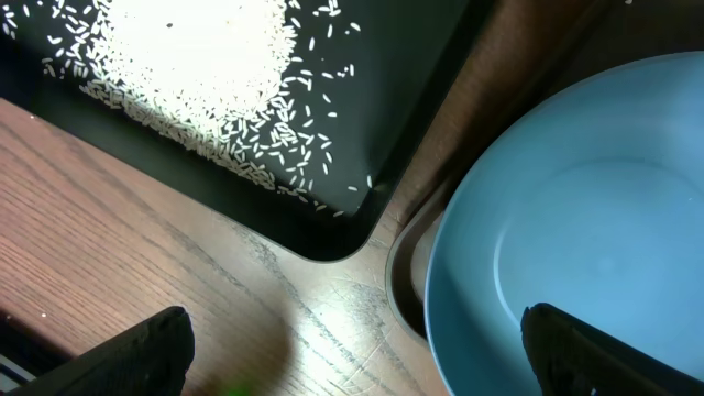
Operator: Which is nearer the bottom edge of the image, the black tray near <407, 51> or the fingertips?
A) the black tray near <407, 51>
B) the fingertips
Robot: B
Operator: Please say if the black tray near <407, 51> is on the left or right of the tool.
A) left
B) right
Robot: B
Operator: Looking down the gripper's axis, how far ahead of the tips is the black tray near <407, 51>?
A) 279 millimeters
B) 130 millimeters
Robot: B
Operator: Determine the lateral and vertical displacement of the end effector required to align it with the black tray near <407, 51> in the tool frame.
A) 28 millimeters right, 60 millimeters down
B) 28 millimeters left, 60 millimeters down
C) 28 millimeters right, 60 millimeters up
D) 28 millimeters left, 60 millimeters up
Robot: C
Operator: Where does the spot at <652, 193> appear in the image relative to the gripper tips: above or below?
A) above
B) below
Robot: A
